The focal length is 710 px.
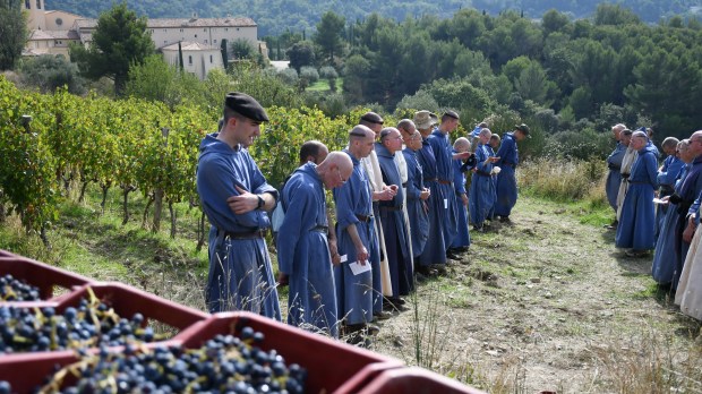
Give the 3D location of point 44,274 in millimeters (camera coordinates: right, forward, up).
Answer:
(-1130, 2621, -286)

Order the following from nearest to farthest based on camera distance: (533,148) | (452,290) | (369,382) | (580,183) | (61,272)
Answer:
(369,382), (61,272), (452,290), (580,183), (533,148)

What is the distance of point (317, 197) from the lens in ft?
18.9

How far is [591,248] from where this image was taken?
41.5 feet

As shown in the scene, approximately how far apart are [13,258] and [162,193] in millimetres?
8291

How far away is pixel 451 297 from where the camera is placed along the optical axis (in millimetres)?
8953

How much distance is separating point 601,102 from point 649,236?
5910 centimetres

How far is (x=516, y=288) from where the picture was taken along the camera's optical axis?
966 centimetres

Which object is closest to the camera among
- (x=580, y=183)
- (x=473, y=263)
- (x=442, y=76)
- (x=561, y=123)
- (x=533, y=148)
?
(x=473, y=263)

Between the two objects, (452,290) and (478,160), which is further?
(478,160)

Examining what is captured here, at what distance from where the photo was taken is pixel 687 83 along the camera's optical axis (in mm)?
58406

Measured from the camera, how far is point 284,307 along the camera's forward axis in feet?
25.5

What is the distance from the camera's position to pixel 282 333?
2.03m

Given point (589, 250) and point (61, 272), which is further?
point (589, 250)

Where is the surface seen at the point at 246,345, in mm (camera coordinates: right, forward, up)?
(-283, 1919, -402)

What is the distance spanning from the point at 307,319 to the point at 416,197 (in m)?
3.61

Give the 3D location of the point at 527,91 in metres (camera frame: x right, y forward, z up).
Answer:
(17.57, 70.88, 10.57)

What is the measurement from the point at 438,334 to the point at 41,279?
16.5 feet

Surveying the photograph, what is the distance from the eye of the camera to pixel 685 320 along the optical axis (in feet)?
26.7

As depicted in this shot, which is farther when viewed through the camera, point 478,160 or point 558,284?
point 478,160

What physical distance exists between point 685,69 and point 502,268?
185 feet

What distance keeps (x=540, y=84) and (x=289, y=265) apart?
2774 inches

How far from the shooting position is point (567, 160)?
74.1 feet
